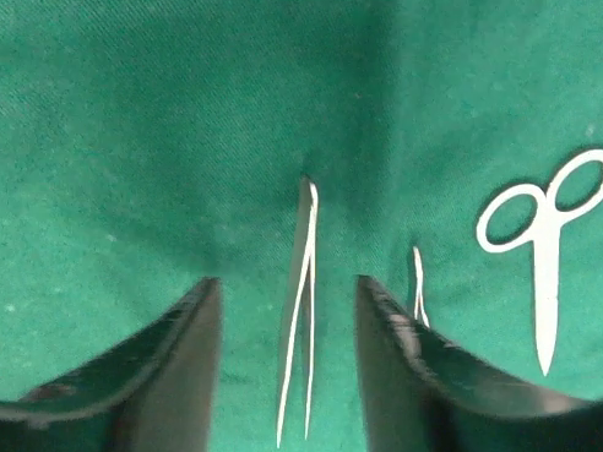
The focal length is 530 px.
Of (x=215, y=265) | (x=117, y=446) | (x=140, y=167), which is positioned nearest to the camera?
(x=117, y=446)

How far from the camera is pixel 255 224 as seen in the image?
14.8cm

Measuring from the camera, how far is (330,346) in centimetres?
19.3

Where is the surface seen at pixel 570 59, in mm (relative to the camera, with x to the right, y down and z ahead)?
(74, -46, 147)

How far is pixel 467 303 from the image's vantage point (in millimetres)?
205

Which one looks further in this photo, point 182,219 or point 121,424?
point 182,219

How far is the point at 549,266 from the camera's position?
0.205 metres

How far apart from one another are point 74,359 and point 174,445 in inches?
3.15

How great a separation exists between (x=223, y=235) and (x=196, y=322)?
4.0 cm

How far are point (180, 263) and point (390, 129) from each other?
68 mm

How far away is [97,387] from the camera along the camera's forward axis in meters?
0.075

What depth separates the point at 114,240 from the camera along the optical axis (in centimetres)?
13.6

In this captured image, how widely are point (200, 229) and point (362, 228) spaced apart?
4.9cm

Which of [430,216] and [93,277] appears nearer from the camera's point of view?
[93,277]

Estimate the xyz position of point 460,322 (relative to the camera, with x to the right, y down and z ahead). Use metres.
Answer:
(0.063, 0.038, 0.211)

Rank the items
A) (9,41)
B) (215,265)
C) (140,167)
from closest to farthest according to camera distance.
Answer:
1. (9,41)
2. (140,167)
3. (215,265)

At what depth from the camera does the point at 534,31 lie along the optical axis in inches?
5.41

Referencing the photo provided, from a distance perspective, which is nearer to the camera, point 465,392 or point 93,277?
point 465,392

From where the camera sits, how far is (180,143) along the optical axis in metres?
0.126

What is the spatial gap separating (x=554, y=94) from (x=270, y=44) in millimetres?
87

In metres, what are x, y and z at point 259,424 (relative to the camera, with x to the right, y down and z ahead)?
(-0.017, 0.079, 0.210)

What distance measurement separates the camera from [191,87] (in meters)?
0.118
